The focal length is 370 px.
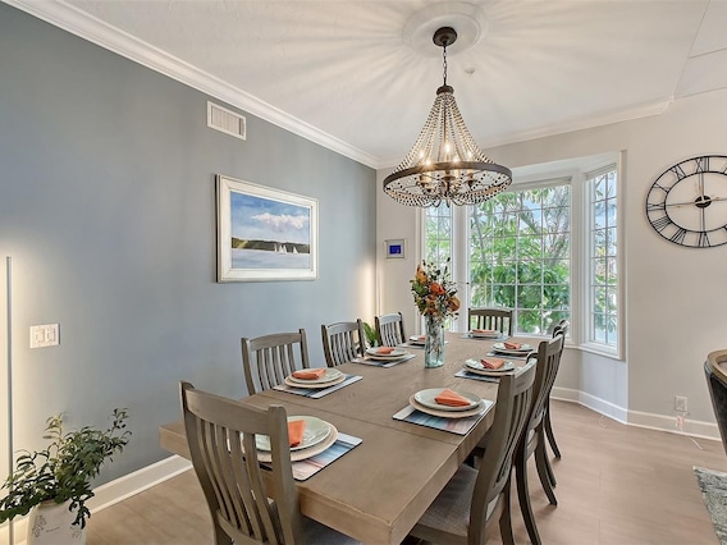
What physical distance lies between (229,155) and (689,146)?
375 centimetres

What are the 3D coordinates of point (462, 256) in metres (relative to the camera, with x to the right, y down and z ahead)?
(1.24, -0.20, 4.60)

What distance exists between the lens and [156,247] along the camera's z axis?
2.42 metres

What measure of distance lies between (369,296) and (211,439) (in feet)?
11.9

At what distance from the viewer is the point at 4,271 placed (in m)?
1.78

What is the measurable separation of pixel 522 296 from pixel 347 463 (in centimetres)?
371

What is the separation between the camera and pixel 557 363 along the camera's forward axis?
2.00 m

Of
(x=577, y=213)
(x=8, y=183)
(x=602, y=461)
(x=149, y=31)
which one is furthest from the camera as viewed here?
(x=577, y=213)

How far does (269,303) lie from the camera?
323 centimetres

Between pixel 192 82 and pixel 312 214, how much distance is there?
1495mm

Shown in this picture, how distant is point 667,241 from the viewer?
3.12 m

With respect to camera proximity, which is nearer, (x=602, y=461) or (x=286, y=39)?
(x=286, y=39)

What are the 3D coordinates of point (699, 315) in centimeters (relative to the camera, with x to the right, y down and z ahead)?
(274, 35, 301)

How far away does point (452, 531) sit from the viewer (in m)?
1.29

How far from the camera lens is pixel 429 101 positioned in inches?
120

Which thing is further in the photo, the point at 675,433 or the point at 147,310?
the point at 675,433

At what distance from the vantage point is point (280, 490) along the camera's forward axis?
96 centimetres

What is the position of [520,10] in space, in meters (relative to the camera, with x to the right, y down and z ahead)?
(0.84, -1.40, 1.98)

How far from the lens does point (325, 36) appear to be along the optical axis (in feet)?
7.24

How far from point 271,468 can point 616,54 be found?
3.10 metres

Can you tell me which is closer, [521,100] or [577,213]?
[521,100]

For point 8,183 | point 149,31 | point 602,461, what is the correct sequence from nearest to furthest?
point 8,183 → point 149,31 → point 602,461

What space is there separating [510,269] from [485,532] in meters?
3.44
